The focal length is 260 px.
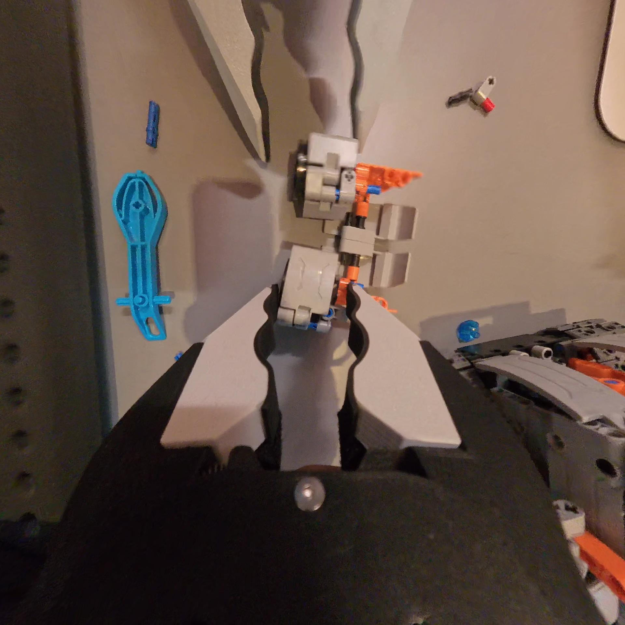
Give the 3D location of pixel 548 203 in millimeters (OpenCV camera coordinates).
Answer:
(179, -83, 198)

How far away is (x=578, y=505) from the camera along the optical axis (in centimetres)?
10.3

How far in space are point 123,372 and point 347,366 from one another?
14.5cm

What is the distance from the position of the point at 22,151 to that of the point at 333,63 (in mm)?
180

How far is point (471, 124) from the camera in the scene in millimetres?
185

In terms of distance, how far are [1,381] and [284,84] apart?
229 mm

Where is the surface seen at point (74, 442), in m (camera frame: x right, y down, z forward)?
(-0.129, 0.070, 0.142)

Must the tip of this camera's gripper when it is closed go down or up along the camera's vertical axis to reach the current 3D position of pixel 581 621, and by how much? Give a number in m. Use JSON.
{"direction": "down", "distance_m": 0.061}

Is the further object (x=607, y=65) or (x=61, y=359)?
(x=607, y=65)

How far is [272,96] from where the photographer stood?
6.48 inches

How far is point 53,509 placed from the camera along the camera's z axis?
140 mm

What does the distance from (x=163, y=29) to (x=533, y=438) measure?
29.8 centimetres

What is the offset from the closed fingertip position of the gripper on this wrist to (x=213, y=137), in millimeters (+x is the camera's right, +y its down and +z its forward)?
(-62, -93, 9)

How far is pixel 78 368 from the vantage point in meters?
0.143

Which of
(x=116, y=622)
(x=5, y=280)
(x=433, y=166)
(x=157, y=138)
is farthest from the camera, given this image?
(x=433, y=166)

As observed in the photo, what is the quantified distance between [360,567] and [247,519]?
0.78 inches

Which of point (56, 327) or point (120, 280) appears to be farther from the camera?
point (120, 280)

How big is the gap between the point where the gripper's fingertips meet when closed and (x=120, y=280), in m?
0.118

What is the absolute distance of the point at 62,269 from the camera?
138mm

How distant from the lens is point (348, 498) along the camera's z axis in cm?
4.9

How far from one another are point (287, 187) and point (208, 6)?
0.082 metres

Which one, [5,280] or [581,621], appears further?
[5,280]

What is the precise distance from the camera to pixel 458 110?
0.183 meters

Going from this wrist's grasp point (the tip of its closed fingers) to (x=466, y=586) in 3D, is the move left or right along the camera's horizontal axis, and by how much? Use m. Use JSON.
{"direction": "right", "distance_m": 0.023}

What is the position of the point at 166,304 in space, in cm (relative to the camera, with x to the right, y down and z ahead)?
(-9.2, -0.5, 16.5)

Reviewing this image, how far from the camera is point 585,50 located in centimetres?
19.3

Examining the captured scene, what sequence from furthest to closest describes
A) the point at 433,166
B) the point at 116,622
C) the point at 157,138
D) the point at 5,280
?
the point at 433,166 > the point at 157,138 > the point at 5,280 > the point at 116,622
